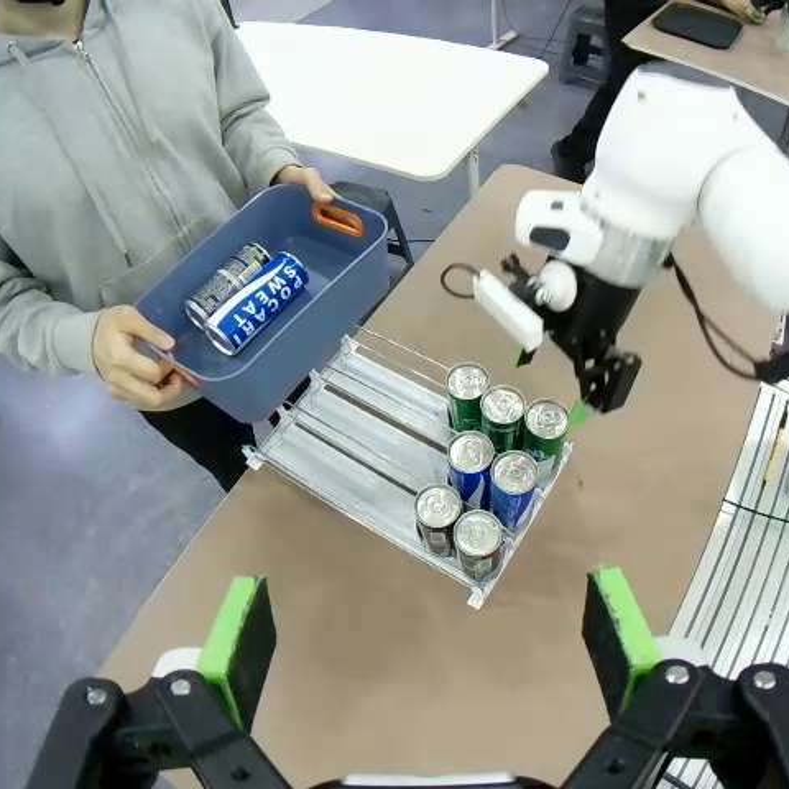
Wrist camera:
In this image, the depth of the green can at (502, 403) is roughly 669 mm.
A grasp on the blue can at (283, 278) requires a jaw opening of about 51 mm.
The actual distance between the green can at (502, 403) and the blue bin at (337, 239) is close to 298 mm.
